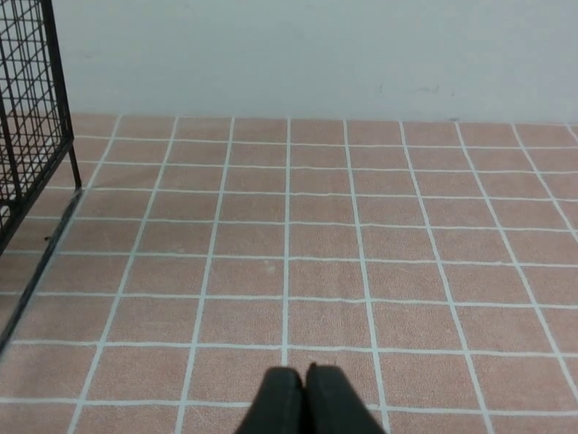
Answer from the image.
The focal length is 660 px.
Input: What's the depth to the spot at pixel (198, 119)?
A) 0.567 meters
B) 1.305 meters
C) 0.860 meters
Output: A
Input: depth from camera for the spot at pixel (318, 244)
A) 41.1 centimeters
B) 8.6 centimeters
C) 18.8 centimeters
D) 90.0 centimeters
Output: A
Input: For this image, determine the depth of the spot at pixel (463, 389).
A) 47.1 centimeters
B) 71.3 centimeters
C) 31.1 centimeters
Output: C
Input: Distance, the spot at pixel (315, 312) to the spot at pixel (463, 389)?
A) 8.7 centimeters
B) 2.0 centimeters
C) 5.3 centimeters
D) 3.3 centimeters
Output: A
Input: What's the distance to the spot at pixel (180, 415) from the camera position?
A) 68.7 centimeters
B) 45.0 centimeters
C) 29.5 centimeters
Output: C
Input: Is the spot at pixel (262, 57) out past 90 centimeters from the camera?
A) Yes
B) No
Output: B
